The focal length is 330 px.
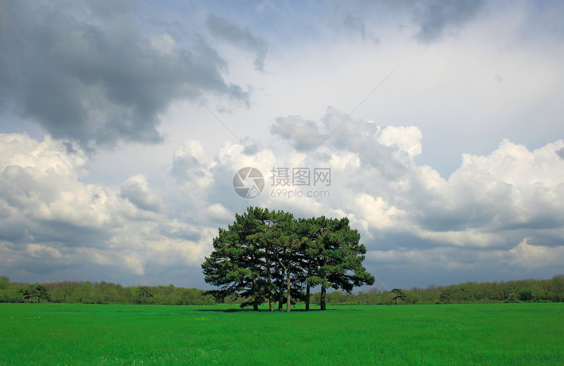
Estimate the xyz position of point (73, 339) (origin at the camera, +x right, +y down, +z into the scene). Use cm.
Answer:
(-1271, 955, 2041)

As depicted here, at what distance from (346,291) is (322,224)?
11.9 metres

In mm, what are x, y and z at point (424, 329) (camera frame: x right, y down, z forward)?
(10337, 10622, 24219)

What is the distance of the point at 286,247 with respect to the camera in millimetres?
53031

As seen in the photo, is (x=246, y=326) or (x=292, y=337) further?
(x=246, y=326)

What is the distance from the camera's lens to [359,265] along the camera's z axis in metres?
53.5

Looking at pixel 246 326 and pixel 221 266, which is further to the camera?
pixel 221 266

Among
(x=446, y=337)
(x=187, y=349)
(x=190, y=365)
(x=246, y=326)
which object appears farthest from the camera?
(x=246, y=326)

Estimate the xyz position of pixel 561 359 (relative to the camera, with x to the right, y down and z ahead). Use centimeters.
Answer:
(1106, 701, 1325)

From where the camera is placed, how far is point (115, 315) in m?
48.0

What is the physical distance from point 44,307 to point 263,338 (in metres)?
78.1

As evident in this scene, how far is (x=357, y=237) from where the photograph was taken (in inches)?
2233

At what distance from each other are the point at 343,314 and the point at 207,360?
114 ft

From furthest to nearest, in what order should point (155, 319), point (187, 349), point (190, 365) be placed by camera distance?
1. point (155, 319)
2. point (187, 349)
3. point (190, 365)

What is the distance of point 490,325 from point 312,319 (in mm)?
15728

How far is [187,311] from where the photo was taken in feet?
193

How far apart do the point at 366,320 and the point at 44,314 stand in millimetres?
43949

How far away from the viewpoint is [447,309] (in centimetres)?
6016

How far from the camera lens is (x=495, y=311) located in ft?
156

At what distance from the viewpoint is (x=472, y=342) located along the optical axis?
1753cm

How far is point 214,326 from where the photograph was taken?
2770cm

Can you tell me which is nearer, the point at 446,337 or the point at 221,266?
the point at 446,337

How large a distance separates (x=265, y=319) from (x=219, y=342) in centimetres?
1679
